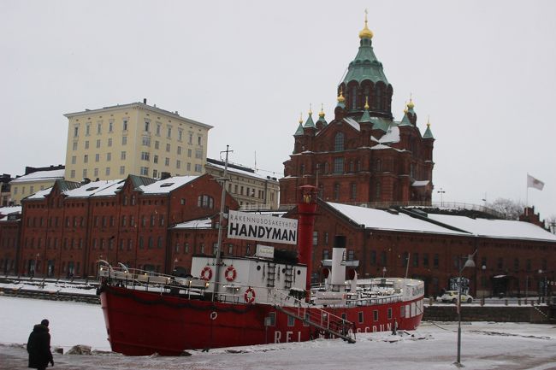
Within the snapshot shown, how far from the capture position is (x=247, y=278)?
113 ft

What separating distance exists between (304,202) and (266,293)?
23.4ft

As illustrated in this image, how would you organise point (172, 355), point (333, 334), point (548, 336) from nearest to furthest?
point (172, 355)
point (333, 334)
point (548, 336)

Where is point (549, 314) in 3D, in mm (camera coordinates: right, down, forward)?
(25717, 12312, 65562)

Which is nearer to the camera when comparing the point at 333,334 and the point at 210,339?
the point at 210,339

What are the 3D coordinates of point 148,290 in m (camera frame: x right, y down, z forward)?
(-5.86, 4.76, 31.31)

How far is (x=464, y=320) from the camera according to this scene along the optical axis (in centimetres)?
6066

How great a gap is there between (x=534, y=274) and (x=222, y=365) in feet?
203

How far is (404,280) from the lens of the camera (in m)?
49.9

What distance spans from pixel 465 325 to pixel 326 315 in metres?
24.8

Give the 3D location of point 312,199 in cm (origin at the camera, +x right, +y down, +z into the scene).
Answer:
(205, 86, 4091)

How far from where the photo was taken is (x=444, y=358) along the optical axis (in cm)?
3155

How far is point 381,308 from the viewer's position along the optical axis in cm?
4228

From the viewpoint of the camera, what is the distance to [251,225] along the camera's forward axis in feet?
119

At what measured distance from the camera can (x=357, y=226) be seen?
71875mm

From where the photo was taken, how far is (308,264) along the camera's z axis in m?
38.8

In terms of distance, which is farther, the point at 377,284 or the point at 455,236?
the point at 455,236

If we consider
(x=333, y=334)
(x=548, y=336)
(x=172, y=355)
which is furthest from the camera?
(x=548, y=336)

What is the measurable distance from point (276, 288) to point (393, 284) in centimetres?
1813

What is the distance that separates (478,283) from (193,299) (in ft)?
171

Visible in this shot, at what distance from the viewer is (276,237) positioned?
37281 millimetres

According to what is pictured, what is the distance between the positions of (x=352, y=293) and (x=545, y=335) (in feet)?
59.7

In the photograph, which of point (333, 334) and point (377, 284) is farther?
point (377, 284)
